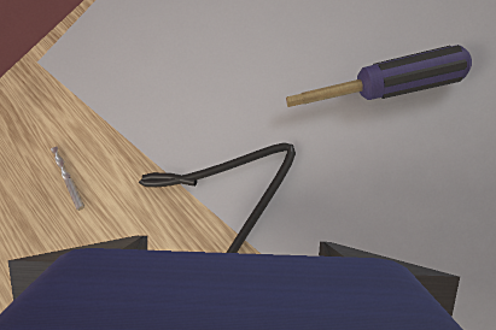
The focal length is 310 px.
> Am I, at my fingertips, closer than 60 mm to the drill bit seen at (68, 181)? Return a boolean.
False
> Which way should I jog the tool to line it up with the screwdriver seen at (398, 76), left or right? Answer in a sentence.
Relative to the end effector, the screwdriver seen at (398, 76) falls on the right.
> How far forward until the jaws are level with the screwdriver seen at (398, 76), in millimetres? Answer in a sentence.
Along the tool axis, the screwdriver seen at (398, 76) sits beyond the tool tip by 49 mm.
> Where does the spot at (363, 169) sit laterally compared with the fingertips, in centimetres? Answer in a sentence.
The lateral move that lines the hand up with the spot at (363, 169) is 7.7 cm to the right.
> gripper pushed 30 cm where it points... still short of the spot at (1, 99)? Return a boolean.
False
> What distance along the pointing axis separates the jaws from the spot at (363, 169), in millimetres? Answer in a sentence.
For the fingertips to be even with the spot at (363, 169), the arm must advance 46 mm.
